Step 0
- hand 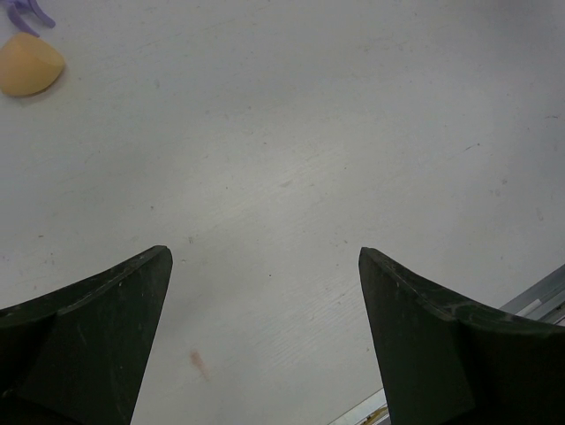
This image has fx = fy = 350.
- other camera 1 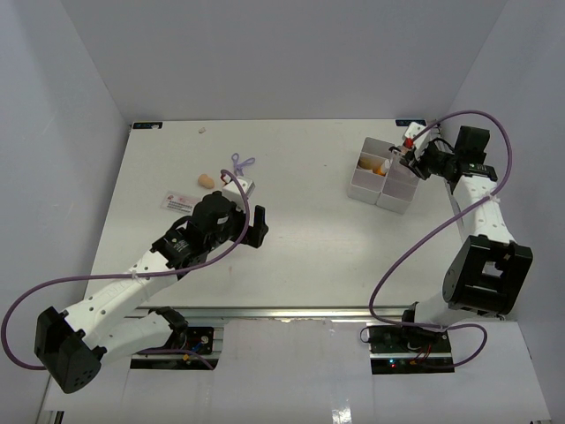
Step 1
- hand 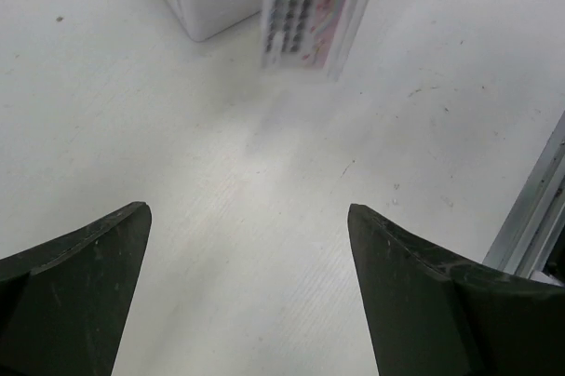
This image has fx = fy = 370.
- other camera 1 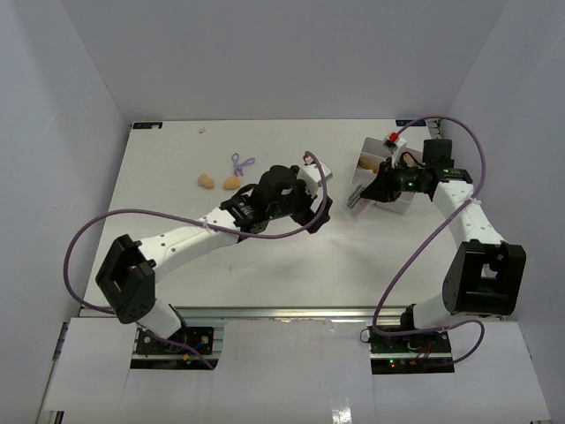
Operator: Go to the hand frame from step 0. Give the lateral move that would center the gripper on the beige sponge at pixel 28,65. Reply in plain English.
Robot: Just about 19.8 cm to the left.
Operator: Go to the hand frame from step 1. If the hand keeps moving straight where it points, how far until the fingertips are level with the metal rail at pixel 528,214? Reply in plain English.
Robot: About 11.3 cm along the axis.
